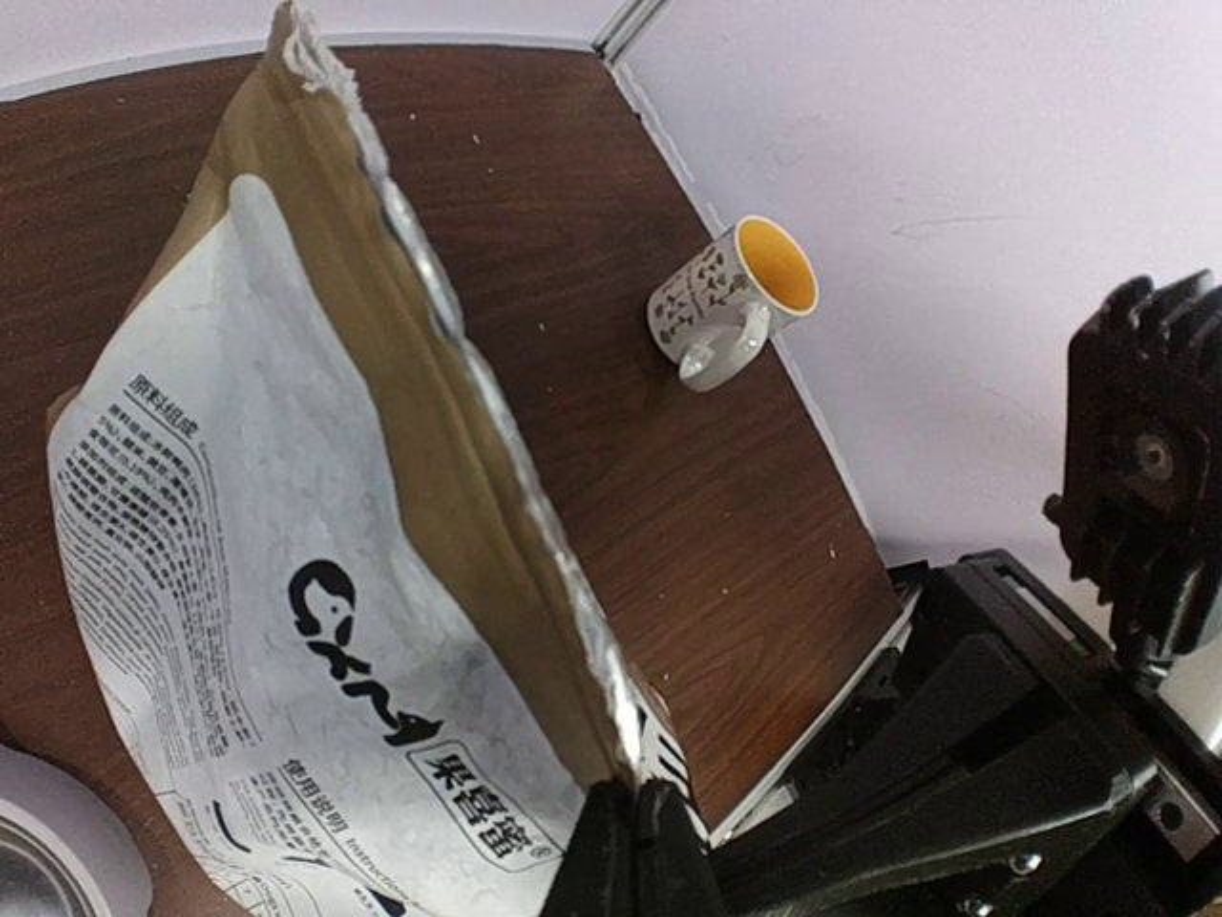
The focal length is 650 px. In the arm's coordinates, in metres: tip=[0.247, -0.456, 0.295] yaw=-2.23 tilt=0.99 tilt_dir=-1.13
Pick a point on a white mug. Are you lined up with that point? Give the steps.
White mug: at (753, 281)
Where the gripper would land if it went straight down: (566, 801)
Error right in the image ~ 0.200 m
Error up in the image ~ 0.312 m
Image right, in the arm's axes = (cos(yaw), sin(yaw)) = (cos(-2.23), sin(-2.23)) = (-0.612, -0.790)
Image up, in the arm's axes = (-sin(yaw), cos(yaw)) = (0.790, -0.612)
Move = error right * image right + error up * image up = 0.200 * (-0.612, -0.790) + 0.312 * (0.790, -0.612) = (0.124, -0.349) m
Target = tip + move = (0.247, -0.456) + (0.124, -0.349) = (0.371, -0.805) m
Length of the move = sqrt(0.124**2 + (-0.349)**2) = 0.370 m
Lined up (within 0.02 m)? 0.370 >= 0.02, so no
